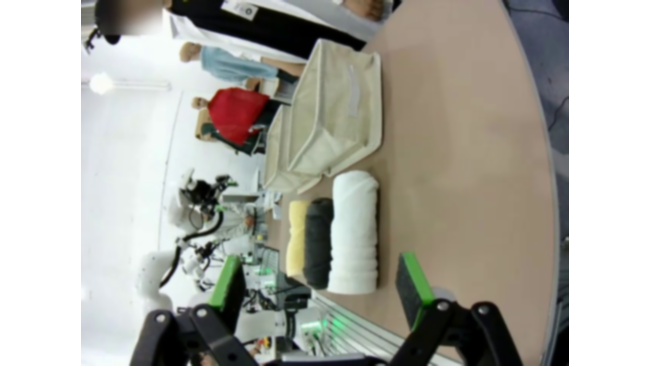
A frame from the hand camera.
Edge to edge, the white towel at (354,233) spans 3.1 in.
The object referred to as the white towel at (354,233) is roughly 8.0 in long.
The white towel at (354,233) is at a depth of 17.5 in.
